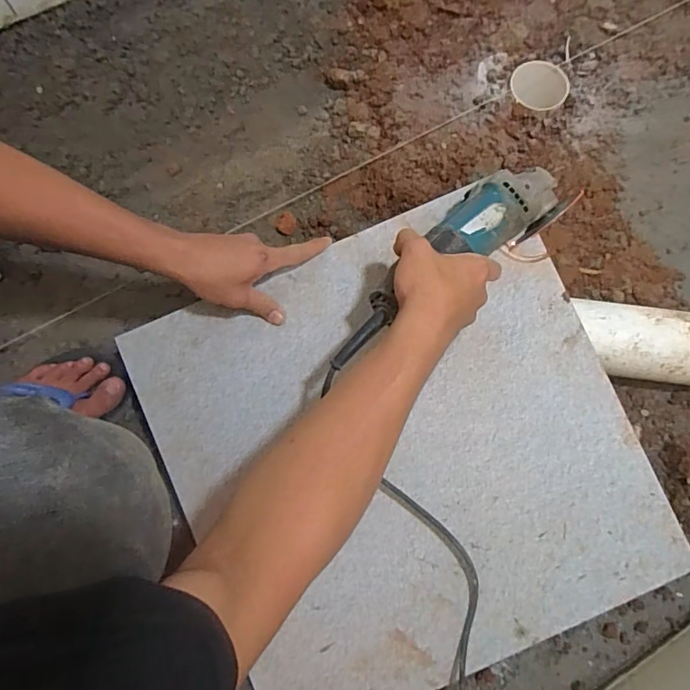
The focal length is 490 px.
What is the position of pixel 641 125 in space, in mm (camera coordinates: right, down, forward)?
(463, -342, 761)

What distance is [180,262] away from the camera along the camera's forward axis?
483mm

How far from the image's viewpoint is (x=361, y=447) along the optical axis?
0.346m

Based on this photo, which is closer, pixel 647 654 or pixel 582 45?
pixel 647 654

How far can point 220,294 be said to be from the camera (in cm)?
51.0

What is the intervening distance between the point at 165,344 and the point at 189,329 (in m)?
0.032

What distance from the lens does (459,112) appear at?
2.511 feet

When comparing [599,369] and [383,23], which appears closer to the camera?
[599,369]

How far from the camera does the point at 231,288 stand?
0.512 metres

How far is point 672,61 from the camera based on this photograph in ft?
2.578

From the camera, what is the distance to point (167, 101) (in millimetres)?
786

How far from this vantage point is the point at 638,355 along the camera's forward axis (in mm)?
560

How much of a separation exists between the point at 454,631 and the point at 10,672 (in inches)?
18.12

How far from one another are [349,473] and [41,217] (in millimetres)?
323

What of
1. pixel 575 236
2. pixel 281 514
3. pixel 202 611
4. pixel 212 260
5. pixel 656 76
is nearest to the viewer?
pixel 202 611

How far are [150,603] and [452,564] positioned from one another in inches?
15.42

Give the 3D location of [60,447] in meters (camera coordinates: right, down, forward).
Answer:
(-0.119, 0.044, 0.211)

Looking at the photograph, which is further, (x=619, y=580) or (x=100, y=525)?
(x=619, y=580)

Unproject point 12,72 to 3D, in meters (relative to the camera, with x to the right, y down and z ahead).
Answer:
(-0.516, -0.423, 0.806)

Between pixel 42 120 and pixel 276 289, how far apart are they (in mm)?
510

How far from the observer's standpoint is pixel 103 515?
0.674 ft

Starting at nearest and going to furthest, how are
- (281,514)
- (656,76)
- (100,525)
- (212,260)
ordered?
(100,525), (281,514), (212,260), (656,76)

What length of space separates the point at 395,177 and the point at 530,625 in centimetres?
60.9
